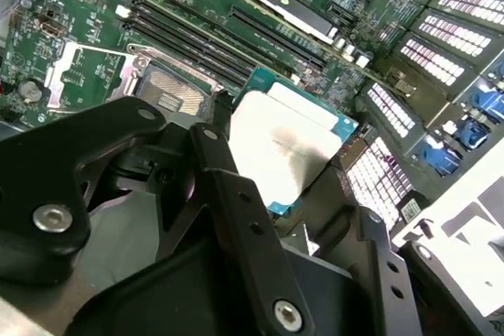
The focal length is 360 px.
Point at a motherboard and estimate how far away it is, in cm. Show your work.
Position in the image: (119, 23)
Edge pixels: (8, 38), (399, 38)
Size in the image = 399 − 8 = 391 px
Physical size ≈ 32.3 cm
Depth = focal length × physical size ÷ size in the image = 360 × 32.3 ÷ 391 = 29.7 cm
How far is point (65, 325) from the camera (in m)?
0.061
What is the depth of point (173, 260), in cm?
7.4
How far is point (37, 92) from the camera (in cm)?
31.9
